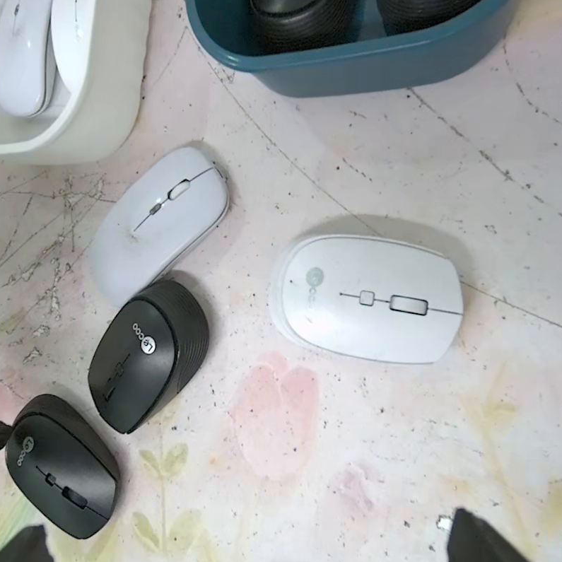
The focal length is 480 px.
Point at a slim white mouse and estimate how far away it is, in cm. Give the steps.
Location: (162, 223)
Opposite edges: (94, 279), (216, 165)
Apparent size = sqrt((216 - 94)**2 + (279 - 165)**2) = 167 px
True size ~ 10.8 cm
Distance from the camera = focal length * true size / apparent size = 480 * 10.8 / 167 = 31.0 cm
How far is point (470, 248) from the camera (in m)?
0.24
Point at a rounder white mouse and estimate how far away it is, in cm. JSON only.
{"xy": [367, 295], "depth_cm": 22.8}
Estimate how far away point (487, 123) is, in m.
0.24
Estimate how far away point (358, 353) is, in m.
0.23
